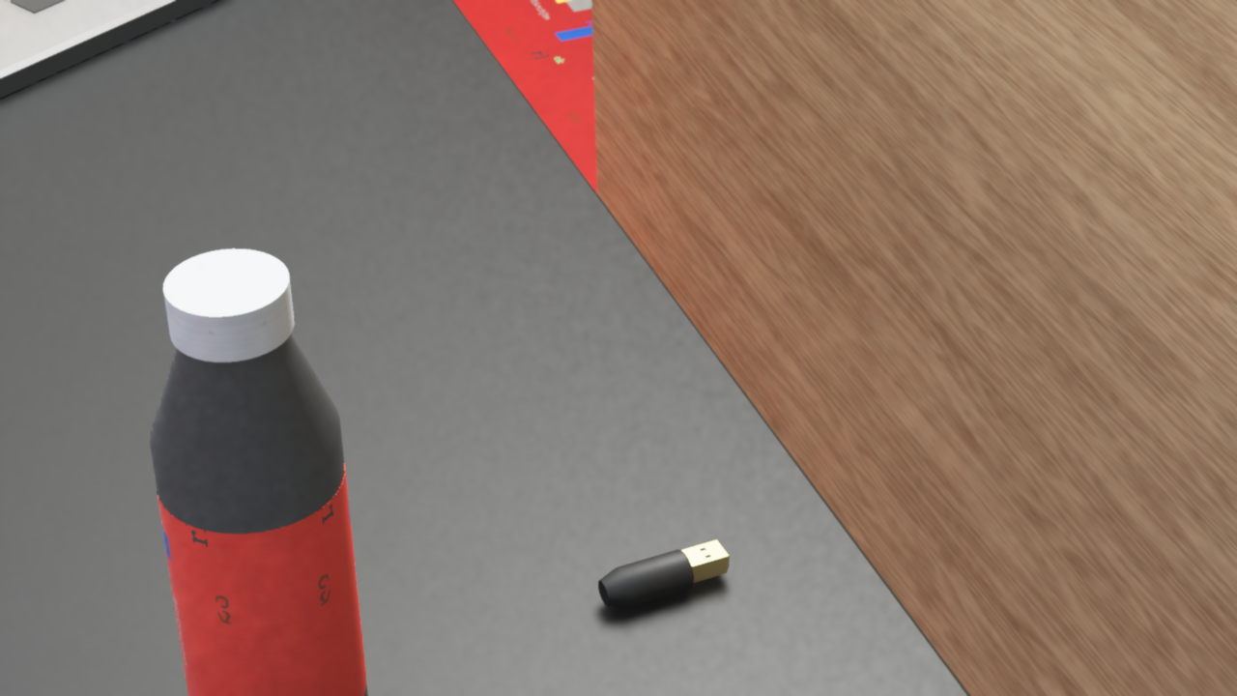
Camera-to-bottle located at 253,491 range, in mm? Approx. 616 mm.
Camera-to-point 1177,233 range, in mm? Approx. 1005 mm.
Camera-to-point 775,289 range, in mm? Approx. 1447 mm.
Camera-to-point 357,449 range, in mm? Approx. 795 mm.
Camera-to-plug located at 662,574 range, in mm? Approx. 726 mm.
